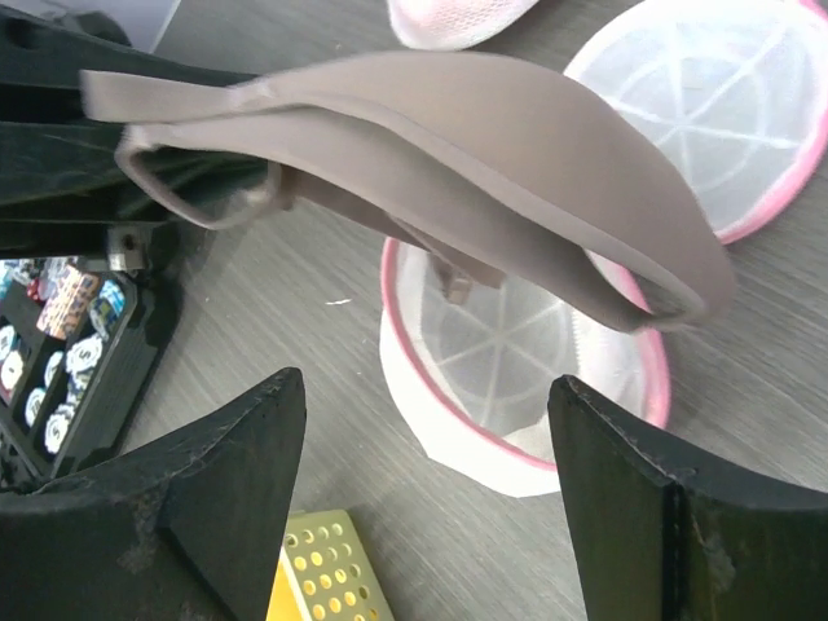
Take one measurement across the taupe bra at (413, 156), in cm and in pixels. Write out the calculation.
Actual span ≈ 17.2 cm
Edges: (84, 74), (710, 230)
Apparent span = √((710 − 84)² + (230 − 74)²) = 645 px
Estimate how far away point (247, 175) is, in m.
0.15
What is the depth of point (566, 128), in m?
0.13
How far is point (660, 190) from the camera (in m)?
0.14
